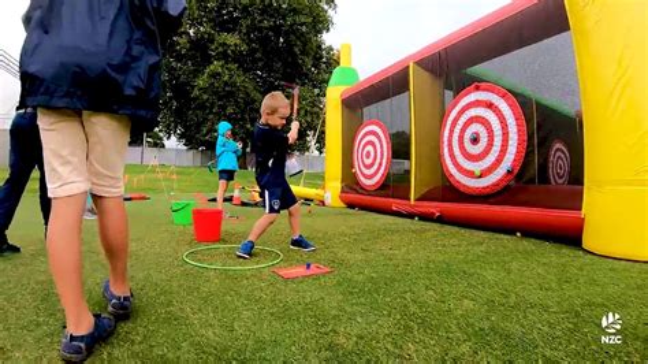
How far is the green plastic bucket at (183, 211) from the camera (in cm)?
455.1
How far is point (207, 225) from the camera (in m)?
3.551
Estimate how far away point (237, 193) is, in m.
7.426
